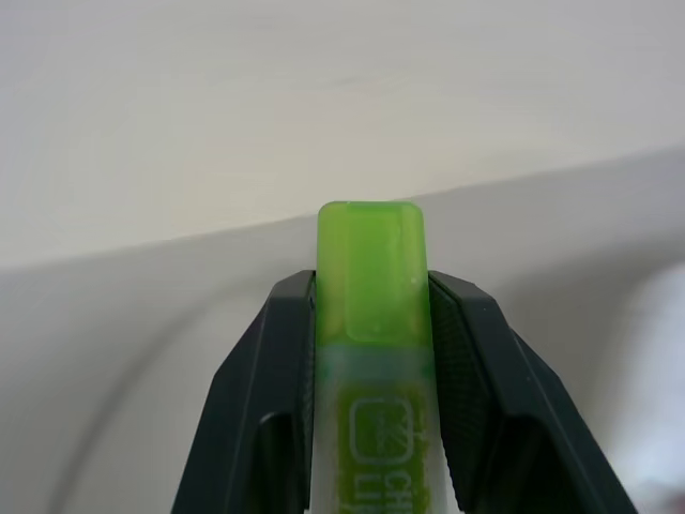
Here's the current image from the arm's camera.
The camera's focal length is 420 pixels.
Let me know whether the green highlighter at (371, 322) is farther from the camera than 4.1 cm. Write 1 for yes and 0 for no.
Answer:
1
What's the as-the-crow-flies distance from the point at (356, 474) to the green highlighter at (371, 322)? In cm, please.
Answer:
~2.7 cm.
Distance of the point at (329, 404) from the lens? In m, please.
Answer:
~0.077 m.
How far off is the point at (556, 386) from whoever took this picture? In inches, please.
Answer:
~2.5 in.
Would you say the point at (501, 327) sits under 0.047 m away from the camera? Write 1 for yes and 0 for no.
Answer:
0
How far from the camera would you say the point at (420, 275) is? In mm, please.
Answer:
~90 mm.
